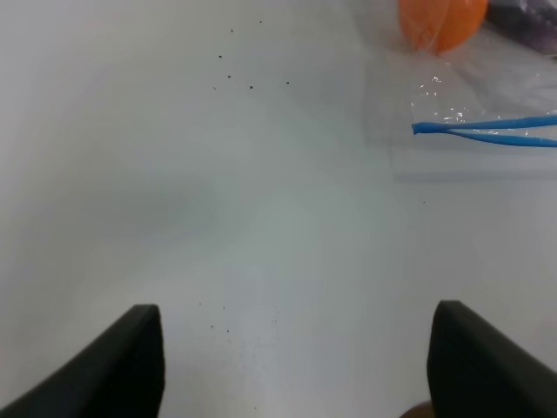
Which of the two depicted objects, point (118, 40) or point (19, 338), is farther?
point (118, 40)

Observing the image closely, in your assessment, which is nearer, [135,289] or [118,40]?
[135,289]

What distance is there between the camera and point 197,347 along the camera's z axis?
368mm

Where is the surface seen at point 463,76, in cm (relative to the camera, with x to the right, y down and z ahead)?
(17.7, -12.3, 50.8)

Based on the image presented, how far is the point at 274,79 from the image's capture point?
1.662 feet

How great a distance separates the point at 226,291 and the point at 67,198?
15.8 cm

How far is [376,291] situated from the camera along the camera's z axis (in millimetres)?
388

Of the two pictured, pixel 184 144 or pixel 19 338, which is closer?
pixel 19 338

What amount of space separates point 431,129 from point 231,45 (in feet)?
0.70

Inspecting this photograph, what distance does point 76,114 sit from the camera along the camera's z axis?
19.09 inches

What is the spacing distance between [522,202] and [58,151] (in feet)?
1.28

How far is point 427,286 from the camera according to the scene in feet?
1.28

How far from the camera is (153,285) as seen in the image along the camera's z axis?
0.39 m

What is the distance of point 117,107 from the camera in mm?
489

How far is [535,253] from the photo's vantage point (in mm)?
404

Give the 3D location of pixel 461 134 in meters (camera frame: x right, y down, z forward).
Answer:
(0.161, -0.063, 0.467)

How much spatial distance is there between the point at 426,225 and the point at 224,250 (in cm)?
16.0

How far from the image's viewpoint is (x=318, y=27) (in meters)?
0.55

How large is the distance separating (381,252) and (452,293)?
58 millimetres

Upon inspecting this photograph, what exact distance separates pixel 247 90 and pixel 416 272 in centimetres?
23.1

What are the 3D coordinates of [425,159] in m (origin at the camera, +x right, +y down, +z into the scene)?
(0.126, -0.039, 0.454)
